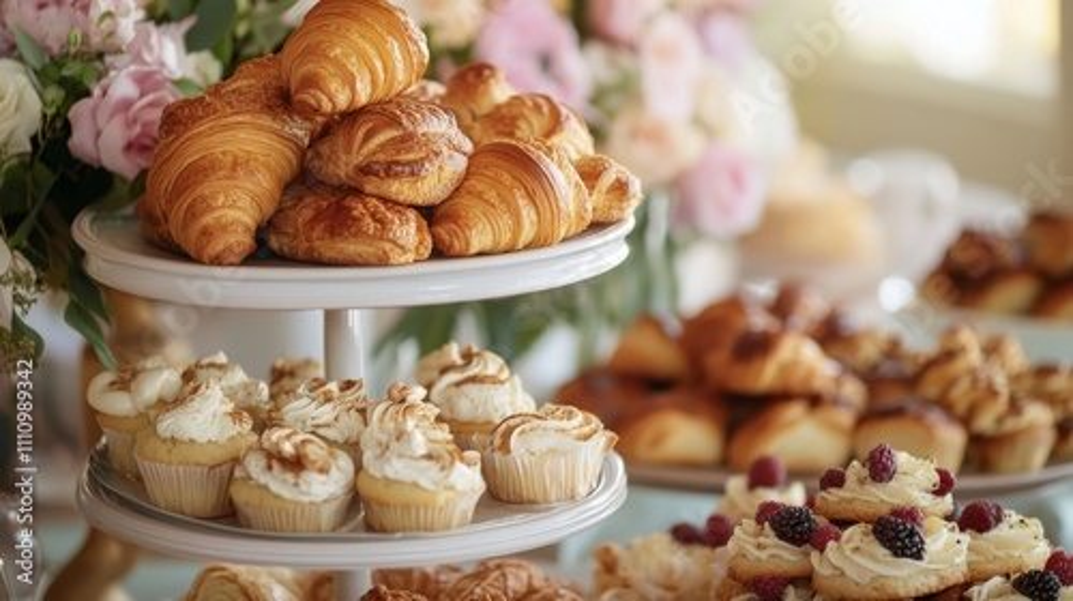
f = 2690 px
What's the depth of the point at <355, 80> in this frame? Tell me briefly. 1.41 metres from the camera.
Estimate depth: the cupcake at <415, 468>. Tell me briefly. Approximately 1.41 metres.
What is the distance between the white platter at <337, 284> and the puff pastry at <346, 228>, measured point to point? Tell me briefly. approx 0.03 metres
Depth to the white platter at <337, 284>, please. Answer in a sentence. Its depth is about 1.37 metres.
Give an estimate of the distance between the point at <777, 385> and the pink rose at <121, 121>. Tell me briefly. Looks like 0.67 metres.
What distance separates the puff pastry at <346, 228> from the camera? Answer in a sentence. I'd estimate 1.39 metres.
Guess how far the pink rose at <121, 121> is from the lens. Answer in a sentence. It's about 1.54 metres away.
